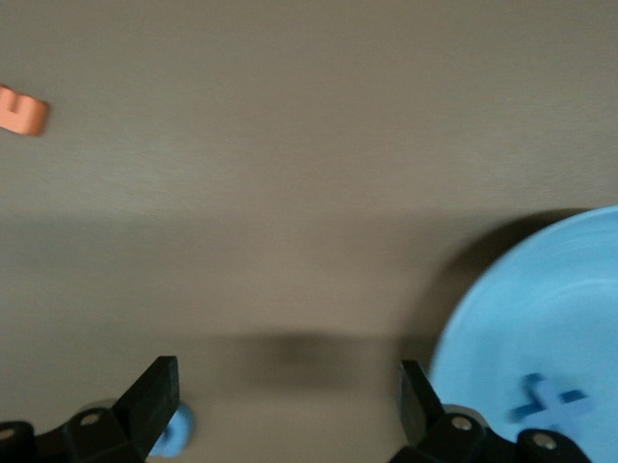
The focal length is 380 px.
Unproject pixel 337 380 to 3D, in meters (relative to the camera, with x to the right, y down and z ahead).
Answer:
(0.014, 0.080, 0.207)

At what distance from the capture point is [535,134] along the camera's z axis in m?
0.20

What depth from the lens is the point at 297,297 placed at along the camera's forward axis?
20.4 centimetres

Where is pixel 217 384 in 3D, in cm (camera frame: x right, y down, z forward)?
(-5.3, 8.3, 20.9)

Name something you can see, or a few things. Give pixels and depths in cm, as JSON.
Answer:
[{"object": "blue letter", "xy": [177, 430], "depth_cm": 20.7}, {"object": "plate", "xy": [541, 310], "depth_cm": 19.5}]

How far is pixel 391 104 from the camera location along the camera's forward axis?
196mm

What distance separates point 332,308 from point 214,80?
0.449ft

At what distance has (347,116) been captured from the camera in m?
0.20

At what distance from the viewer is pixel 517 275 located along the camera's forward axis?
18.9cm

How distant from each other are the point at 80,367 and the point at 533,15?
309 mm

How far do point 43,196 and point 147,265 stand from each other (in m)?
0.07

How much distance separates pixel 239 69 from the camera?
0.20m

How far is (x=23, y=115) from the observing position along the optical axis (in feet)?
0.64

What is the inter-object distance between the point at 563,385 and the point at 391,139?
159 mm

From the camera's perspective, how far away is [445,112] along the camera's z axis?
0.641ft
